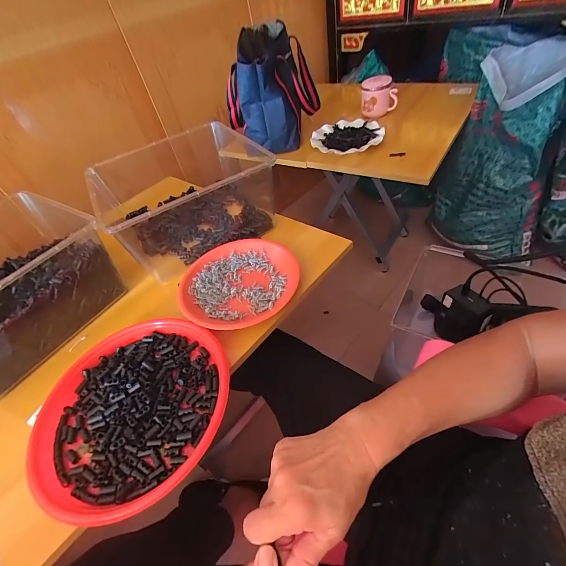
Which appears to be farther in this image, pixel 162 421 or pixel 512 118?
pixel 512 118

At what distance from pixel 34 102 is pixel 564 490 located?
3.444 ft

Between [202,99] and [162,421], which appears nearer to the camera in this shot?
[162,421]

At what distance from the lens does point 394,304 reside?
101.8 cm

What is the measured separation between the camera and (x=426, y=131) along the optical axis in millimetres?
1073

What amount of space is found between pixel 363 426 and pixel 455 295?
1.251 ft

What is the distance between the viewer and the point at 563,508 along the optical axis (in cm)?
20.0

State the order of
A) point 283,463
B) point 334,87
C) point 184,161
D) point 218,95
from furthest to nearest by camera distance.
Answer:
point 334,87 > point 218,95 > point 184,161 > point 283,463

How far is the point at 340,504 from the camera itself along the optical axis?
24.7 centimetres

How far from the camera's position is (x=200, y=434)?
0.35 metres

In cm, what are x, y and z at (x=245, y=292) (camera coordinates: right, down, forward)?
(-6.1, 1.5, 50.0)

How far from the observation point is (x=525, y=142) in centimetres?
69.5

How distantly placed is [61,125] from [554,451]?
3.395 ft

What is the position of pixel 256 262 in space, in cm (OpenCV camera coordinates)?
(-4.7, -3.6, 54.6)

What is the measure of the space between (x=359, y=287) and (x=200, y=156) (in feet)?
2.16

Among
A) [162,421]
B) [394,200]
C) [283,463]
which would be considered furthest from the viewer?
[394,200]

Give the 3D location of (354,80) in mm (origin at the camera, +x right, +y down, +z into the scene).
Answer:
(269, -760, 1152)

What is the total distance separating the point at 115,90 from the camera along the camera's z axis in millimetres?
753

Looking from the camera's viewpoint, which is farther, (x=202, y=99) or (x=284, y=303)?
(x=202, y=99)

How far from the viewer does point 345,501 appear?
249 millimetres

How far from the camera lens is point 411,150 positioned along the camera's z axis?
1.10 metres

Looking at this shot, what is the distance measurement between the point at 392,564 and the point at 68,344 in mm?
502

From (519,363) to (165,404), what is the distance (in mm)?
390
